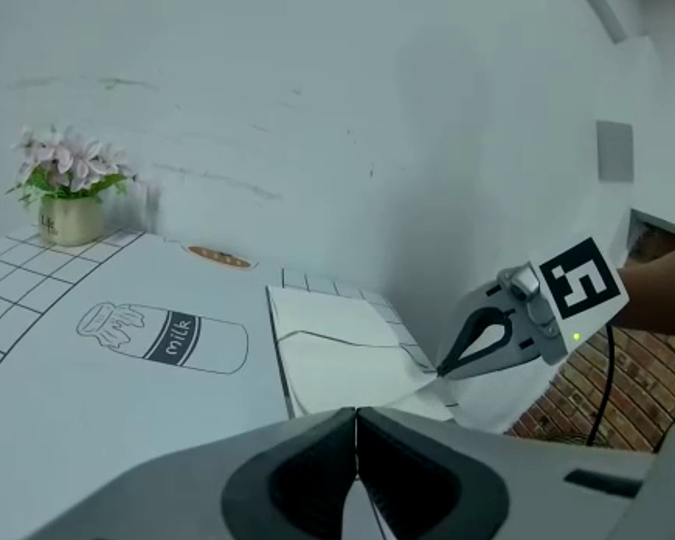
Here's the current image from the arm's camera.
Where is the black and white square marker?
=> It is on the gripper at the right side of the picture.
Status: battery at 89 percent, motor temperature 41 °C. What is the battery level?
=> The battery is at 89 percent.
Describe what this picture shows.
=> A gripper with a square marker reaches toward white sheets on a pale surface printed with a milk bottle drawing, with potted flowers by the wall and another gripper's dark jaws in the foreground.
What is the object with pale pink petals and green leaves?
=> It is a bunch of flowers in a small pot.
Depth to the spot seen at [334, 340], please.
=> 328 mm
